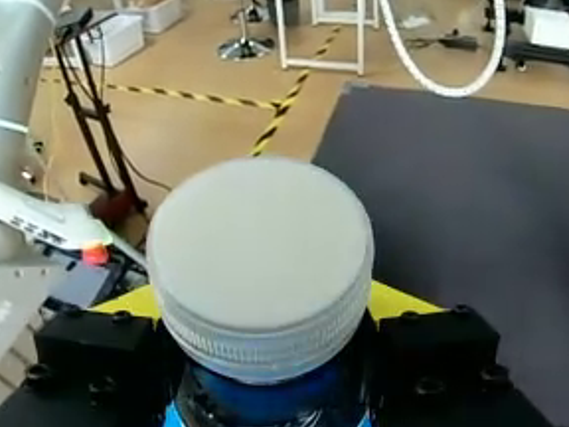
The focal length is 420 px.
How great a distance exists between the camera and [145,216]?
1492 mm

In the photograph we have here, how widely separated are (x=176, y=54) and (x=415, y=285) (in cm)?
257.6

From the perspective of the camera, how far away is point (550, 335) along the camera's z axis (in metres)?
0.293

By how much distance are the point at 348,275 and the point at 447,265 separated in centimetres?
31.9

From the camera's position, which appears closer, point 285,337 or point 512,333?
point 285,337

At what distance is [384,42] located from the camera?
2.434m

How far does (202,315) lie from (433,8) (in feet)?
10.993

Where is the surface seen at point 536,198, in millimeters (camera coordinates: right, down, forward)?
(272, -4, 397)

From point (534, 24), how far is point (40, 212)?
2485mm

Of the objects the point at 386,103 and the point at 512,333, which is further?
the point at 386,103

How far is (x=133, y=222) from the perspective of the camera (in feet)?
4.792

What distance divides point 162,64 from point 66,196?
1204 mm

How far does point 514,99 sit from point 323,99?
1031 millimetres

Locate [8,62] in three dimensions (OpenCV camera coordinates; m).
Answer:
(-0.301, -0.148, 0.360)

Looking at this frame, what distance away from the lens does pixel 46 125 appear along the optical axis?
2.088 meters

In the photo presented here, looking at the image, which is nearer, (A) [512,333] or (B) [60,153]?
(A) [512,333]

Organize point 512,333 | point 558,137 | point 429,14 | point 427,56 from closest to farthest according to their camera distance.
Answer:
point 512,333
point 558,137
point 427,56
point 429,14

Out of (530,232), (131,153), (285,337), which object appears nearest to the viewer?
(285,337)

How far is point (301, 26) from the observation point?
105.35 inches

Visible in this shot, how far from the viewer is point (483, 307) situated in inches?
12.78

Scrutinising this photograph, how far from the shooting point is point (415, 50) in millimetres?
2358

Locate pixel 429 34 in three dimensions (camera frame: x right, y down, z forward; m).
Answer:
(0.982, -1.162, 2.486)

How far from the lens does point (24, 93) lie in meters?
0.388
